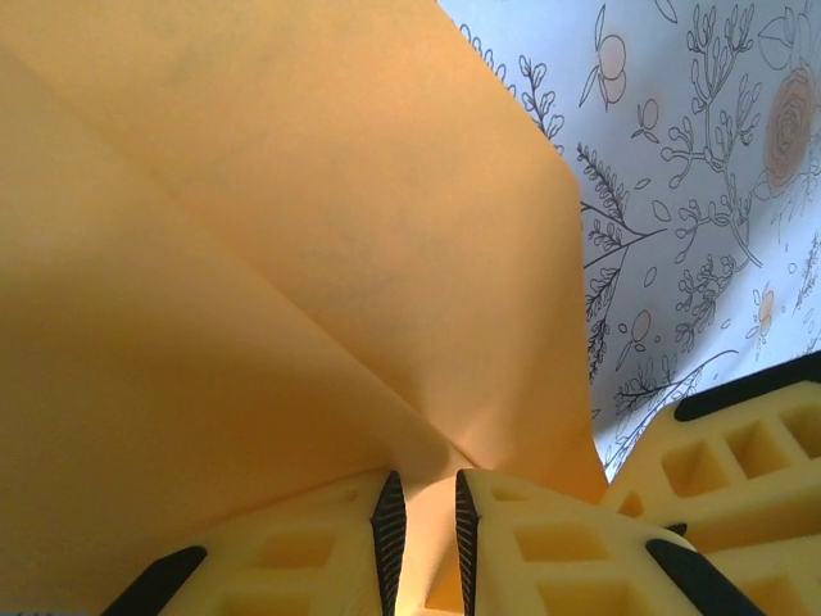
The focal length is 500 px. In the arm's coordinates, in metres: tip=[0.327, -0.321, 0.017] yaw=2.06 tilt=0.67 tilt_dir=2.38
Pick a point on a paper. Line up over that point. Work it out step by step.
Paper: pixel (258, 257)
Going straight down, the gripper lands at: (417, 486)
Gap right in the picture ≈ -0.027 m
Gap up in the picture ≈ 0.046 m
Picture right, in the arm's axes = (cos(yaw), sin(yaw)) = (cos(2.06), sin(2.06)) = (-0.470, 0.883)
Picture up, in the arm's axes = (-sin(yaw), cos(yaw)) = (-0.883, -0.470)
Move = gap right · picture right + gap up · picture up = -0.027 · (-0.470, 0.883) + 0.046 · (-0.883, -0.470) = (-0.028, -0.045) m
New position = tip + move = (0.327, -0.321) + (-0.028, -0.045) = (0.299, -0.366) m
Length of the move = √((-0.028)² + (-0.045)²) = 0.053 m
Already lined up (within 0.02 m)? 0.053 ≥ 0.02, so no
